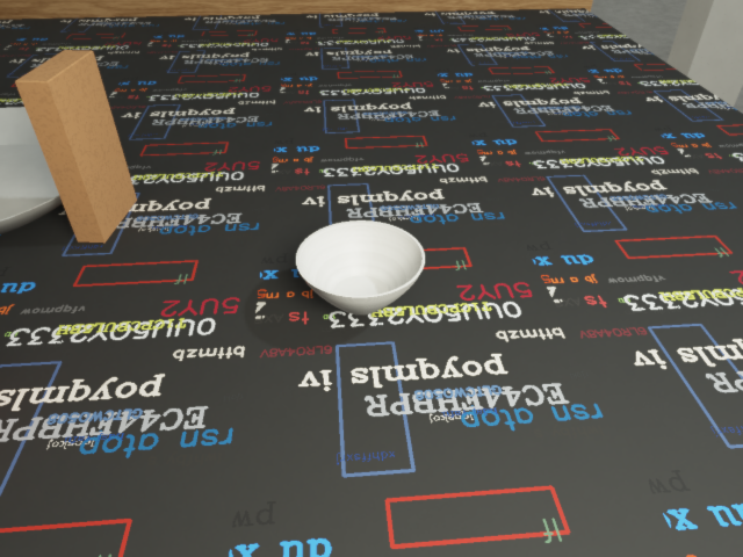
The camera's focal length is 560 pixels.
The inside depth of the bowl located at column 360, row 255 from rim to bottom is 0.032m.
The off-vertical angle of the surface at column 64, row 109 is 1 degree.
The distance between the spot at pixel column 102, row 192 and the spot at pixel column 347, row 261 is 0.199m.
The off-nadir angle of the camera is 51 degrees.
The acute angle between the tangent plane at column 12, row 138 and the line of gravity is 58 degrees.
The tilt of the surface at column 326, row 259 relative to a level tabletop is 55 degrees.
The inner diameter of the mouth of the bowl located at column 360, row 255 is 0.080m.
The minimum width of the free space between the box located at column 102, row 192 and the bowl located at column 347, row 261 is 0.169m.
